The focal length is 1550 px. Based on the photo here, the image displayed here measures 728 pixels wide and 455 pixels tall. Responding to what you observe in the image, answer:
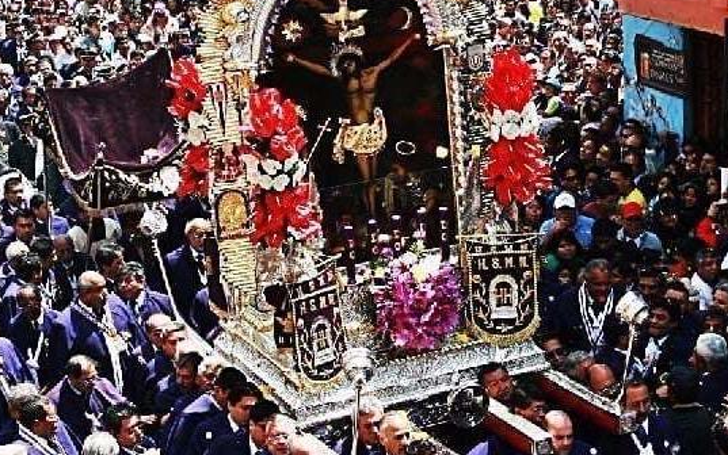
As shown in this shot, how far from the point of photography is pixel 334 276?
1097 centimetres

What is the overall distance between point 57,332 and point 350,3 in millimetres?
3180

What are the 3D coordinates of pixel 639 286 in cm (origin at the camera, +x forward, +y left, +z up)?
(1112, -198, -42)

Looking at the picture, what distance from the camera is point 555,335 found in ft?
38.0

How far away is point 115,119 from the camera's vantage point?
1438 cm

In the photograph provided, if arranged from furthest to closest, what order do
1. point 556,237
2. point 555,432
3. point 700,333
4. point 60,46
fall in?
point 60,46, point 556,237, point 700,333, point 555,432

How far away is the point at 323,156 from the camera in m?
11.3

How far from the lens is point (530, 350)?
11.3 meters

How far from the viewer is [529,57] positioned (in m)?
17.6

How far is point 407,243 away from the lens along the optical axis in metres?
11.5

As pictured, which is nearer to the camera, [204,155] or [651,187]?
[204,155]

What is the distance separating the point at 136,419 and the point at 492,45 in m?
4.03

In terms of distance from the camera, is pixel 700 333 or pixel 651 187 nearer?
pixel 700 333

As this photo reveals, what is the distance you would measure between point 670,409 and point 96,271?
16.8 feet

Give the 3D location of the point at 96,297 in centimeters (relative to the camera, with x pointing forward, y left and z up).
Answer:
(1131, 194, -51)

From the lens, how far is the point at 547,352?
1119 centimetres

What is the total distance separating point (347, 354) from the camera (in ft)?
35.4

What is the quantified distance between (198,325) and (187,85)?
8.09 ft

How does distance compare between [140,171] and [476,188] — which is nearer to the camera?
[476,188]

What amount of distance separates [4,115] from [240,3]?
872cm

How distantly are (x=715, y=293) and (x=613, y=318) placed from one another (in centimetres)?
87

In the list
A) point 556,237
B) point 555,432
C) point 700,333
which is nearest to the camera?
point 555,432

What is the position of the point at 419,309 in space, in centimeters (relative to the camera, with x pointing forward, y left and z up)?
(1103, -40, -58)
